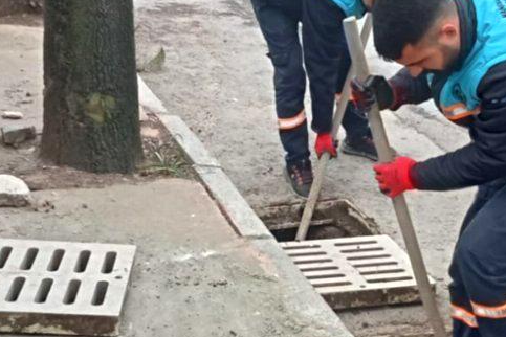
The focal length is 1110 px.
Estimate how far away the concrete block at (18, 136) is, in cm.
536.3
